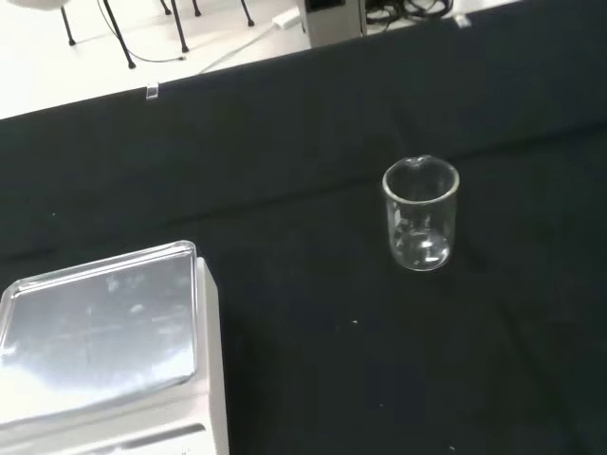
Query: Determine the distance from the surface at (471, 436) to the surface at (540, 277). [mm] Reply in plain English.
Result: About 175 mm, straight-line.
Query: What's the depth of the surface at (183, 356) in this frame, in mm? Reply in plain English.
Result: Maybe 474 mm.
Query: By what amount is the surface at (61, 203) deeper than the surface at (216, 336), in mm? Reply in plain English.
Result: I'd say 225 mm.
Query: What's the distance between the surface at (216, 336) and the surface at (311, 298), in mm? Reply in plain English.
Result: About 104 mm apart.
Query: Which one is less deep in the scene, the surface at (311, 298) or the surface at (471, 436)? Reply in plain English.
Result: The surface at (471, 436).
